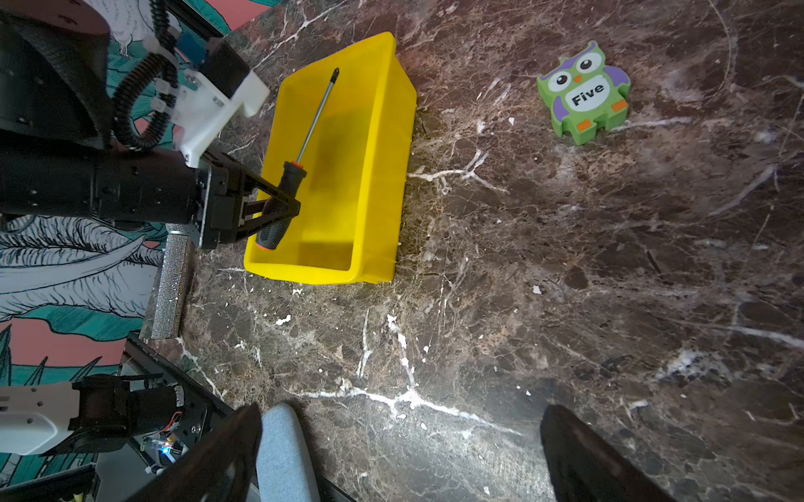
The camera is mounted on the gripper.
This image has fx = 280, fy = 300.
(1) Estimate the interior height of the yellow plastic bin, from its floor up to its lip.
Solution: About 7.2 centimeters
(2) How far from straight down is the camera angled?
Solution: About 33°
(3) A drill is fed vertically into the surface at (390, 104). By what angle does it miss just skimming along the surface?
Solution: About 4°
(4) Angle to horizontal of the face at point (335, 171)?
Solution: About 1°
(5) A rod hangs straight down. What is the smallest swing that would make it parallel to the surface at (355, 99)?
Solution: About 9°
